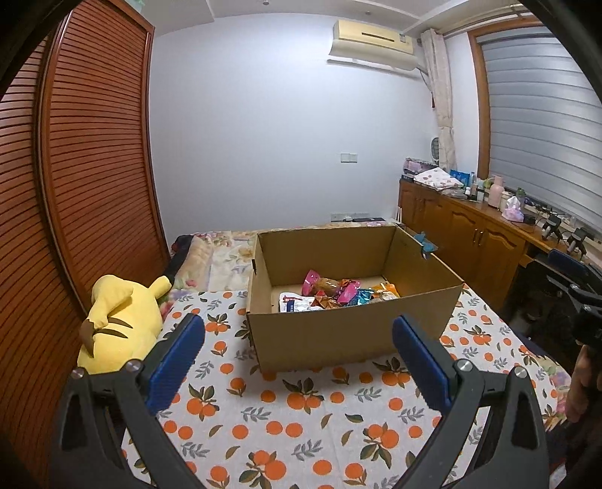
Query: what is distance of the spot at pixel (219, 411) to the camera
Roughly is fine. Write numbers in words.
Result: two hundred thirty-five millimetres
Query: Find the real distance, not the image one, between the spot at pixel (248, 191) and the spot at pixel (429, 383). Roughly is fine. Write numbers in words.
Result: two thousand one hundred sixty-one millimetres
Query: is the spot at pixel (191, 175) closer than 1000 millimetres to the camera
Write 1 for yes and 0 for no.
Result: 0
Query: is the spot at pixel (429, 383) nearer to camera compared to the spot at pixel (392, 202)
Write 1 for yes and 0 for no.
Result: 1
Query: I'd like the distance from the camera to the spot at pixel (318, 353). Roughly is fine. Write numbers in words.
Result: two hundred eighty-six millimetres
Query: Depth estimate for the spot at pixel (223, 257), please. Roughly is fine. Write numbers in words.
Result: one thousand one hundred seventy-eight millimetres
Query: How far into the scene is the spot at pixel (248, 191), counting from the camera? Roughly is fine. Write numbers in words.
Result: two thousand seventy-seven millimetres
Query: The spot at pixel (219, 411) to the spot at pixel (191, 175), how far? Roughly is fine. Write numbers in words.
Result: two thousand one hundred fifteen millimetres
